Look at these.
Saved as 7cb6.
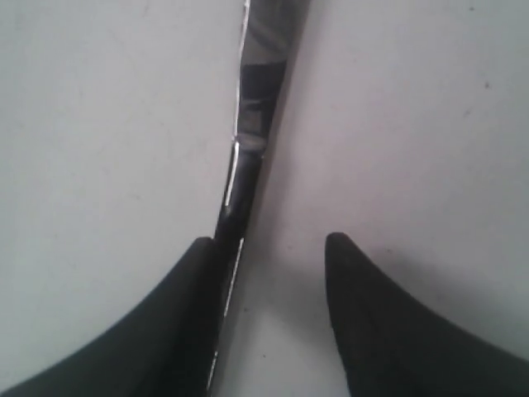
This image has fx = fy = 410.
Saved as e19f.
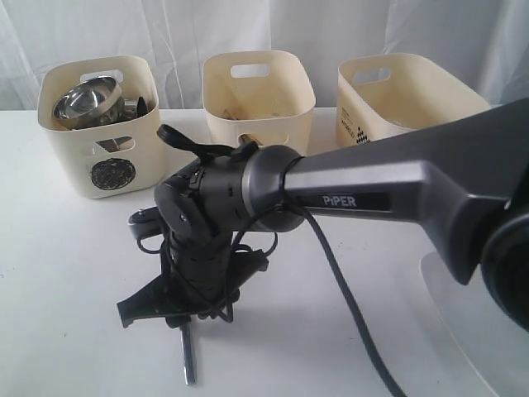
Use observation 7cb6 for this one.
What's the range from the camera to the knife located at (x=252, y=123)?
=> Around 4.9 inches.
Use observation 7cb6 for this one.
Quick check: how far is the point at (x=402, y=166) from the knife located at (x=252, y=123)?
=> It's about 1.9 inches.
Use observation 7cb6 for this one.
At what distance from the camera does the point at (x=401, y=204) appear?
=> About 5.0 inches.
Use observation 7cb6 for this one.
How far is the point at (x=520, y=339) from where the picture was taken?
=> Its depth is about 5.3 inches.
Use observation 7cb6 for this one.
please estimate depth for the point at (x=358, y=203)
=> Maybe 5.1 inches.
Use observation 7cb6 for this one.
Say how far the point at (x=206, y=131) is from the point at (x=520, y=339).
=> Around 4.8 inches.
